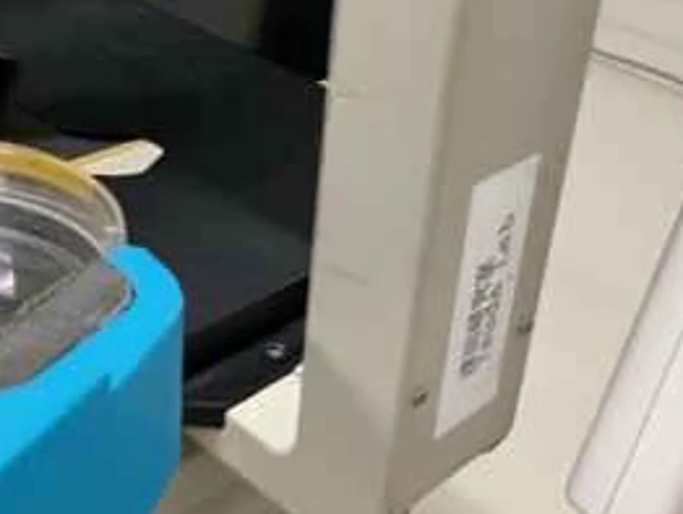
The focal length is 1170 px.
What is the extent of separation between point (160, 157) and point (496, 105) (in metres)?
0.133

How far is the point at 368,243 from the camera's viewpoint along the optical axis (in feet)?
0.586

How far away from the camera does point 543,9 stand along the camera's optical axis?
0.555ft

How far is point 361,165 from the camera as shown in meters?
0.174

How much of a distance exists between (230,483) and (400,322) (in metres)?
0.086

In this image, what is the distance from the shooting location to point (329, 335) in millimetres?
191

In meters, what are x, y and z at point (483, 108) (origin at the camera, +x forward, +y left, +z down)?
(0.168, -0.020, -0.021)

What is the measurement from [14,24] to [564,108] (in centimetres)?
21.6

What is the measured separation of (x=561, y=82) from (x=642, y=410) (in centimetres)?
6.0

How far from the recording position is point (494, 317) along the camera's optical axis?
0.199 m

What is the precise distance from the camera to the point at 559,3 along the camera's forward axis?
17.2 centimetres

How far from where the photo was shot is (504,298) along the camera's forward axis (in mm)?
199

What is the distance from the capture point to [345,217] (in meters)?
0.180

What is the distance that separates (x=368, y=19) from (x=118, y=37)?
0.662 feet

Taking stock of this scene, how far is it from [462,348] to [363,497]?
30 mm

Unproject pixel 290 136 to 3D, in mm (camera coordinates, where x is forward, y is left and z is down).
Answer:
(305, 13, -31)

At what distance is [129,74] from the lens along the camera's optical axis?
327mm

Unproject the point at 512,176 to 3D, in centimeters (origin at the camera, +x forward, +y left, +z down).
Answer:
(18.3, -2.7, -1.3)
